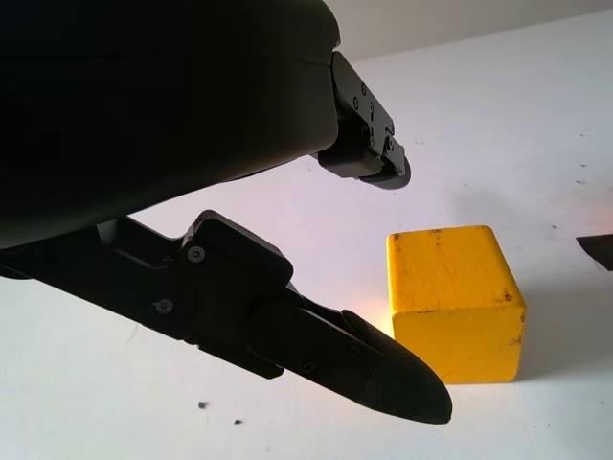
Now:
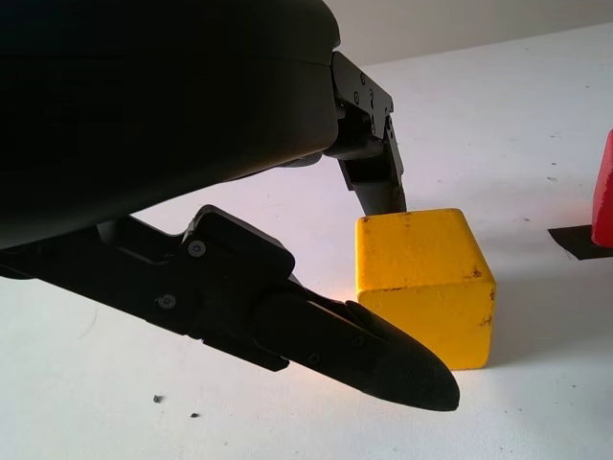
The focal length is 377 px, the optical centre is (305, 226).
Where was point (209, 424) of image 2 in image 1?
[251, 430]
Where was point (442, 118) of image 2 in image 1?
[467, 113]
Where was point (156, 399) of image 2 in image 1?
[201, 405]
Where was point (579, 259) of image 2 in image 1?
[608, 269]
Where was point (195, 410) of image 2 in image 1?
[238, 417]
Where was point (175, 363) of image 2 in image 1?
[215, 371]
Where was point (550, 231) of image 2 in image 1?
[578, 239]
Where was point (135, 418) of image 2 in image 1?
[182, 424]
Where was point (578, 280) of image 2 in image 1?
[607, 292]
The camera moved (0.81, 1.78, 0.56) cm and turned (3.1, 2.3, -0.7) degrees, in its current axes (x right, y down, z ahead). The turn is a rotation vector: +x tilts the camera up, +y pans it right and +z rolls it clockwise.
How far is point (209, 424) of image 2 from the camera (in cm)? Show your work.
In image 1: (251, 430)
Lens distortion: small
Corrected for the turn = (251, 430) rotated by (-3.1, -2.3, 0.7) degrees = (231, 458)
Parallax in y = 458 - 424 = 34 px
Pixels from centre = 458 - 226 = 232 px
Depth = (focal length · move down - pixels from centre · move ahead) / parallax = (377 · 1.78 - 232 · 0.56) / 34 = (671.06 - 129.92) / 34 = 541.14 / 34 = 15.9 cm
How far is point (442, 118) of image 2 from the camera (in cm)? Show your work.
In image 1: (467, 113)
Lens distortion: small
Corrected for the turn = (467, 113) rotated by (-3.1, -2.3, 0.7) degrees = (448, 138)
Parallax in y = 138 - 118 = 20 px
Pixels from centre = 138 - 226 = -88 px
Depth = (focal length · move down - pixels from centre · move ahead) / parallax = (377 · 1.78 - (-88) · 0.56) / 20 = (671.06 - (-49.28)) / 20 = 720.34 / 20 = 36.0 cm
